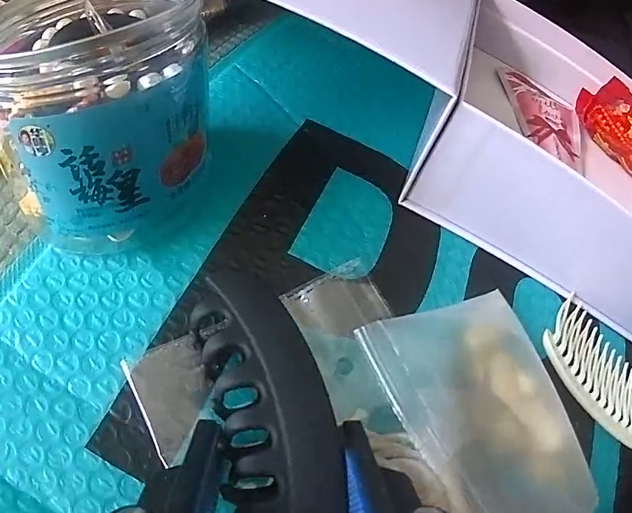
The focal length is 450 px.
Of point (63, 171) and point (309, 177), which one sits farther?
point (309, 177)

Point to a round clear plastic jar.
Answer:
(89,115)

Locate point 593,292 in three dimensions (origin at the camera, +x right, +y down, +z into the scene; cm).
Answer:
(13.5, 1.3, 19.0)

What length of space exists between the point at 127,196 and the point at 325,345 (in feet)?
0.261

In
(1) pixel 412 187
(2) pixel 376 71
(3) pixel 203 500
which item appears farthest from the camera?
(2) pixel 376 71

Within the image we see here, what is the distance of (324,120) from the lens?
0.220 metres

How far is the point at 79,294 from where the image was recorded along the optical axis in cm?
13.8

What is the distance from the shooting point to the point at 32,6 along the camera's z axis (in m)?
0.117

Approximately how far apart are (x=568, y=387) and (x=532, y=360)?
35mm

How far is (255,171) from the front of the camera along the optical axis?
7.41 inches

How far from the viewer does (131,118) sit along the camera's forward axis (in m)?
0.114

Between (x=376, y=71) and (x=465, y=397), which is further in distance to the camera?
(x=376, y=71)

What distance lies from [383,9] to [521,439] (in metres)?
0.171

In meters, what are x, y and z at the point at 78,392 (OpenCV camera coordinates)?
(-0.072, 0.040, 0.119)

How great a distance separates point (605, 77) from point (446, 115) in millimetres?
255

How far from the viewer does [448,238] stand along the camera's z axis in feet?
0.643

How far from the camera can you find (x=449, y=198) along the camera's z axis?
18.9 centimetres

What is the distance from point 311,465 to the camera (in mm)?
97
